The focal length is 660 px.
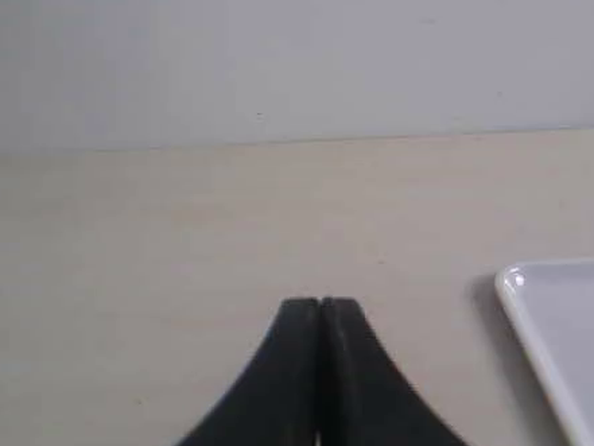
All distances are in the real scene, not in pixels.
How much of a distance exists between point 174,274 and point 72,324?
0.078m

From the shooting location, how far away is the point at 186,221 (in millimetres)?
558

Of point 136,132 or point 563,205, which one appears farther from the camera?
point 136,132

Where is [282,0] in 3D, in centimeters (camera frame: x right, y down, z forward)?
(-1.4, -20.8, 60.8)

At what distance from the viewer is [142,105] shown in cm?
66.1

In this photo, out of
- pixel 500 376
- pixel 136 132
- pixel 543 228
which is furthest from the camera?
pixel 136 132

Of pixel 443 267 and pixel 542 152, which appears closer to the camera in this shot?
pixel 443 267

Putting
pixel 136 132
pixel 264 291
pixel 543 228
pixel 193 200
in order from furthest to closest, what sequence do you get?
pixel 136 132 → pixel 193 200 → pixel 543 228 → pixel 264 291

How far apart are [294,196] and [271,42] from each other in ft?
0.515

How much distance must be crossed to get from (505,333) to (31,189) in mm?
436

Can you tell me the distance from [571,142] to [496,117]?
0.079 meters

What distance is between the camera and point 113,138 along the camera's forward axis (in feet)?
2.230

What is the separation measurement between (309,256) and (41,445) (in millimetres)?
219

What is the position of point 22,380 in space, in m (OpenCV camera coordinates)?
(-0.162, 0.092, 0.410)

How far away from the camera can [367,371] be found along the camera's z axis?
3.58 inches

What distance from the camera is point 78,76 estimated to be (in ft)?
2.103

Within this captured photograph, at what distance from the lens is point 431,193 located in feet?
1.920

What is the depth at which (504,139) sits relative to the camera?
2.227 feet

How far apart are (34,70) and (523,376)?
20.08 inches

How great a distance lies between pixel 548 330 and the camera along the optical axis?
1.396 feet

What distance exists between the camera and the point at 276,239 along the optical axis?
0.530 m

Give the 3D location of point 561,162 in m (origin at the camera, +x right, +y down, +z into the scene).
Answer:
(0.254, -0.058, 0.629)

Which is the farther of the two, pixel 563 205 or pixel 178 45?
pixel 178 45
